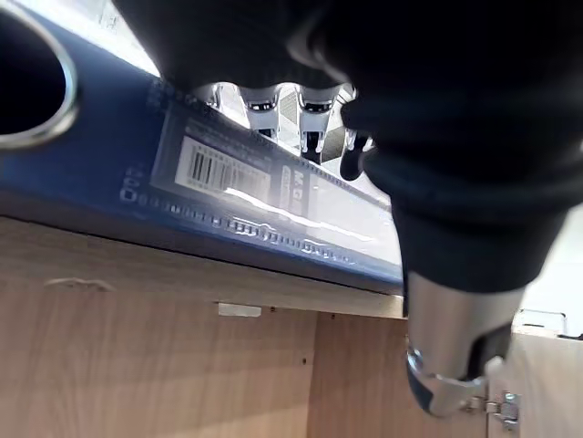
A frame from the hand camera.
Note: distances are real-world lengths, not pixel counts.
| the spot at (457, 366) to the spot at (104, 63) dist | 11 cm |
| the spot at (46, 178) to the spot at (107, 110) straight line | 2 cm |
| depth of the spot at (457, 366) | 7 cm |
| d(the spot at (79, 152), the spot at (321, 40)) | 6 cm |
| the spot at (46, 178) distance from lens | 6 cm |
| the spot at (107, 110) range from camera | 7 cm |
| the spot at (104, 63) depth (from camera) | 7 cm |
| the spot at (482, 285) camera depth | 6 cm |
